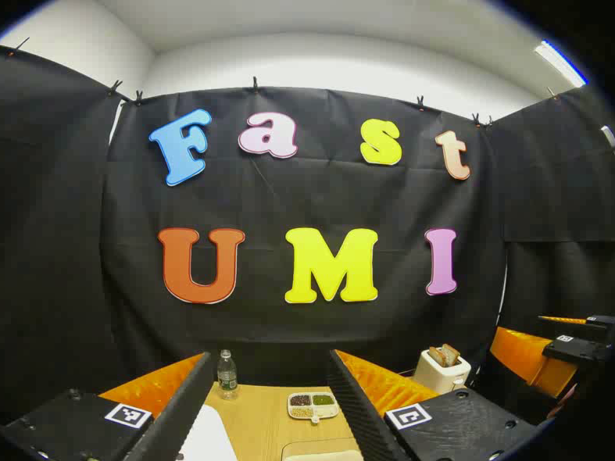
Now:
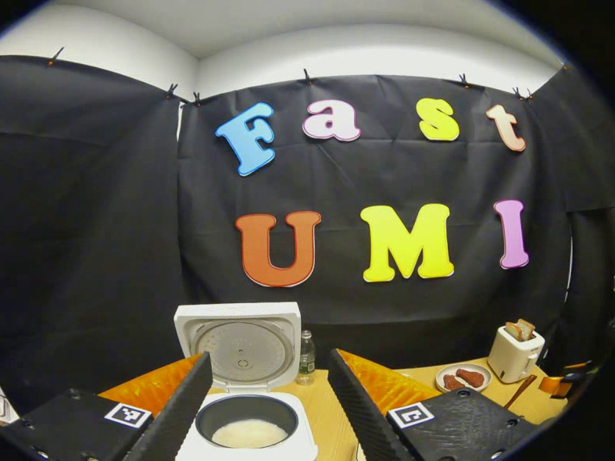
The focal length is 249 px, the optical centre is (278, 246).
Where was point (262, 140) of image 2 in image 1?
[195, 149]
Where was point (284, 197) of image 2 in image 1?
[210, 212]
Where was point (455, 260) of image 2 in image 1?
[379, 285]
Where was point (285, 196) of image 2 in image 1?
[211, 211]
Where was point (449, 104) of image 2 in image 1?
[397, 126]
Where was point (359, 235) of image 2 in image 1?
[283, 256]
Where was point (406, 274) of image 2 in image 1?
[329, 297]
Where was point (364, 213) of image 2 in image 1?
[289, 234]
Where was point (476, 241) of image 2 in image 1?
[402, 267]
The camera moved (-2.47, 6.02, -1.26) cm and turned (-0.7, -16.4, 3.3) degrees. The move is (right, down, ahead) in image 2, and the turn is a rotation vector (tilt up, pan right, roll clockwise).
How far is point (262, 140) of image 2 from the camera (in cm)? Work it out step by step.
Same point in image 1: (195, 149)
Lens distortion: too large to triangulate
Depth ≈ 86.5 cm
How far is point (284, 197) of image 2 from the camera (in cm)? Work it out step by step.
Same point in image 1: (210, 212)
Lens distortion: too large to triangulate
Depth ≈ 84.5 cm
